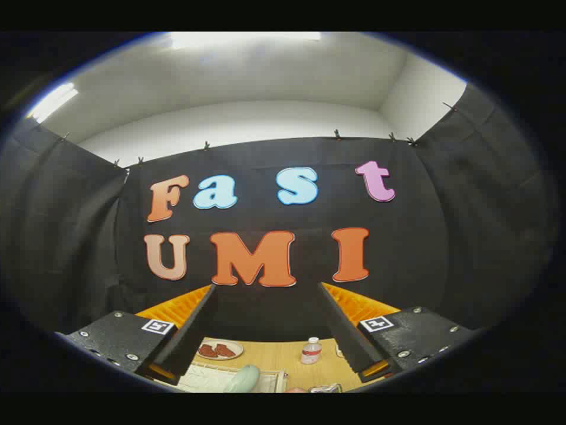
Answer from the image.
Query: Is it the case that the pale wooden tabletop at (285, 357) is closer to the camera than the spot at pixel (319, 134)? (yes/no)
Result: yes
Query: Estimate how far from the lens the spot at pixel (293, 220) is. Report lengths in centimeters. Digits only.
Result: 80.1
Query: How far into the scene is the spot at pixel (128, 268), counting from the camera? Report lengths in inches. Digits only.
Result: 29.5
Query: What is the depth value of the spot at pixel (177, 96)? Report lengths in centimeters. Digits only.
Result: 133.6
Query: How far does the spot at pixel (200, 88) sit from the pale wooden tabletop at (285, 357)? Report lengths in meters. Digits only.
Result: 2.244
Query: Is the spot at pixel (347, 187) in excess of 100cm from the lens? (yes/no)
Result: no
